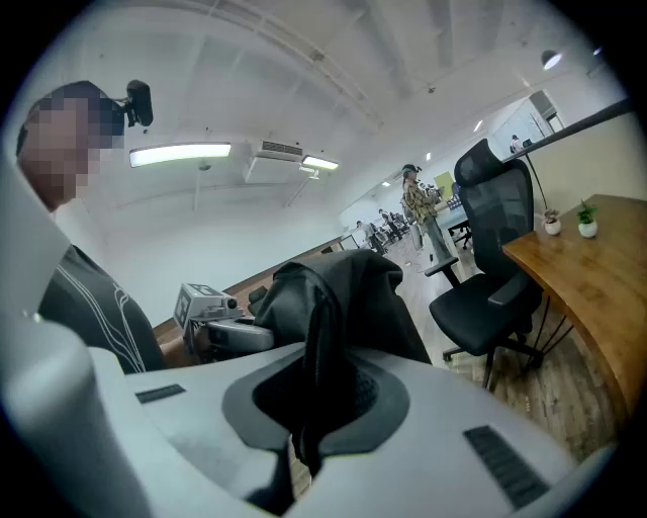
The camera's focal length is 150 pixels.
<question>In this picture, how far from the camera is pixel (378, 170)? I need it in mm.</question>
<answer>~3785 mm</answer>
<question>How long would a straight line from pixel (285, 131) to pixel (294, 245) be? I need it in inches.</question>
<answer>~98.6 in</answer>
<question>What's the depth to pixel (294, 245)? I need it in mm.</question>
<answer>~3760 mm</answer>
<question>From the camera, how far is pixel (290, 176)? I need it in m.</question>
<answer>~3.008 m</answer>
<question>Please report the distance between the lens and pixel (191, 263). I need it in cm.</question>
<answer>~219.7 cm</answer>
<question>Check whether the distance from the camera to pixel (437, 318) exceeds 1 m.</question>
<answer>no</answer>
